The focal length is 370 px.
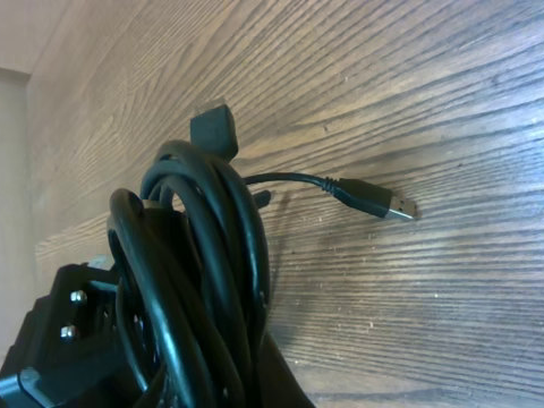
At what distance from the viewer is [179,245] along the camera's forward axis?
0.283 ft

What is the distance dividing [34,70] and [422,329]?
2.912 ft

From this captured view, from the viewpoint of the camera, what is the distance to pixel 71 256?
1.926 feet

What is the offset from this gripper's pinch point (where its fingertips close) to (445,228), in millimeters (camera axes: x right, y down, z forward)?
(95, -22, 97)

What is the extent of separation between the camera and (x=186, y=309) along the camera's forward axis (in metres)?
0.069

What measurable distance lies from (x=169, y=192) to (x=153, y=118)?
32.4 cm

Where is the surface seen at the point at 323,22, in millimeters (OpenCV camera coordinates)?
(33, -117, 239)

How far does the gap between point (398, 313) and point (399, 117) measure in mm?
107

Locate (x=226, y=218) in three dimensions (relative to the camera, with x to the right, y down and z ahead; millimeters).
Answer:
(-11, 3, 86)

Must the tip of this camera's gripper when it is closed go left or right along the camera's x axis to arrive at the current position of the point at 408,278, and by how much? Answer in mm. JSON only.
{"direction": "right", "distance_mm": 82}

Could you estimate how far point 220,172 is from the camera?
9.2 cm

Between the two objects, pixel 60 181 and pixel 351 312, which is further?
pixel 60 181

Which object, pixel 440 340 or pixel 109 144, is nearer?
pixel 440 340

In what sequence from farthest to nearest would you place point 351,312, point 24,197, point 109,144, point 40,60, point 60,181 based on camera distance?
point 24,197 > point 40,60 > point 60,181 > point 109,144 > point 351,312

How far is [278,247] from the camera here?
26.9 cm

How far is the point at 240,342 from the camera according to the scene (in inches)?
2.86

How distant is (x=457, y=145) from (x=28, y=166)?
896mm

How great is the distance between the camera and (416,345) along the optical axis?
20.2cm

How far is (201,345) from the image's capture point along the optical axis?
66 millimetres

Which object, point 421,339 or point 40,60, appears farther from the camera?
point 40,60

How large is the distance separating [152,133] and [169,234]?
1.102 feet

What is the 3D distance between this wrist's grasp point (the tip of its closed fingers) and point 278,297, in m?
0.179

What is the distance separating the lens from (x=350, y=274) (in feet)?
0.750

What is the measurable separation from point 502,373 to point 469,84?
0.442ft

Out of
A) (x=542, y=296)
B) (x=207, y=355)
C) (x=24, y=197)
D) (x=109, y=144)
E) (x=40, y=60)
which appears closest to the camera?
(x=207, y=355)

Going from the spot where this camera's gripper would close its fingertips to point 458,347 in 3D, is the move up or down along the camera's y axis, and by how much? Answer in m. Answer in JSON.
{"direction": "down", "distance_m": 0.036}

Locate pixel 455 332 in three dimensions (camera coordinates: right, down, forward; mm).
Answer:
(90, 63, 190)
